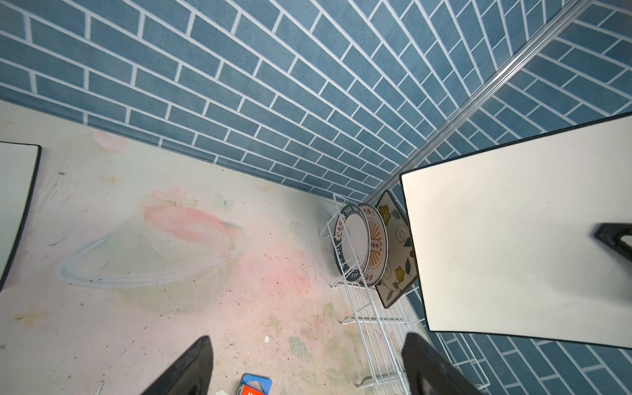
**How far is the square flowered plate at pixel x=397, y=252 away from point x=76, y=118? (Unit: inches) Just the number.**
28.1

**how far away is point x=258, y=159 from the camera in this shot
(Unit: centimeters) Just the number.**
63.0

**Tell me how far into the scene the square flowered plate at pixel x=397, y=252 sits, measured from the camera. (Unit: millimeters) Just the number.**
531

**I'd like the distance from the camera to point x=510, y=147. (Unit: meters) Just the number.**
0.227

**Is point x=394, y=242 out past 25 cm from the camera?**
yep

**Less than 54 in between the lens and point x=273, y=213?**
yep

